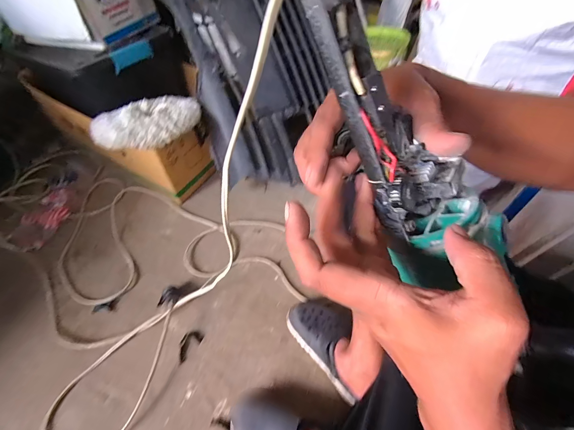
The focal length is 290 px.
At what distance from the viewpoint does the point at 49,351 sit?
62.3cm

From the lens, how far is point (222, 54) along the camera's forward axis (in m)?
0.71

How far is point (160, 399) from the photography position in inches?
23.60

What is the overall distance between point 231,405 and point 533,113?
67.1 cm

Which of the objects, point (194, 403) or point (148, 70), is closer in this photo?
point (194, 403)

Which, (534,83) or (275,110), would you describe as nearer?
(534,83)

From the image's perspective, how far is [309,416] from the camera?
0.53 metres

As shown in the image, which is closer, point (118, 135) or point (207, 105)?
point (118, 135)

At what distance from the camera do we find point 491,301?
14.9 cm

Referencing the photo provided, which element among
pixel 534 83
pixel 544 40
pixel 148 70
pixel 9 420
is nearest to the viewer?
pixel 544 40

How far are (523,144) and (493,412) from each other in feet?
0.83

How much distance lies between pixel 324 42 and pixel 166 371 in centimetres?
68.2

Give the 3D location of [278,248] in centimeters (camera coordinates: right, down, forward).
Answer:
(-2.3, 9.1, 79.6)

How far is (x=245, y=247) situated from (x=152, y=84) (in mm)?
492

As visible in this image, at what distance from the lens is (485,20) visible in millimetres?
450

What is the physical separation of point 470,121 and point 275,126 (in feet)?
1.72

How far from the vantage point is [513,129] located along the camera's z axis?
0.29m

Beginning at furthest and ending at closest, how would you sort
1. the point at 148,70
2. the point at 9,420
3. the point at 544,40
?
the point at 148,70
the point at 9,420
the point at 544,40

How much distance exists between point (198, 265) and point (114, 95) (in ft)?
1.53

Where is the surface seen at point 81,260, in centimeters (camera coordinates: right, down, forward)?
(-51.2, 11.4, 73.4)

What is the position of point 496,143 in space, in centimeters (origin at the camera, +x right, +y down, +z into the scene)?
(21.0, -7.2, 29.4)

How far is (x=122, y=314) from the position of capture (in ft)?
2.24

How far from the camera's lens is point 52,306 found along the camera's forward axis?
683 mm
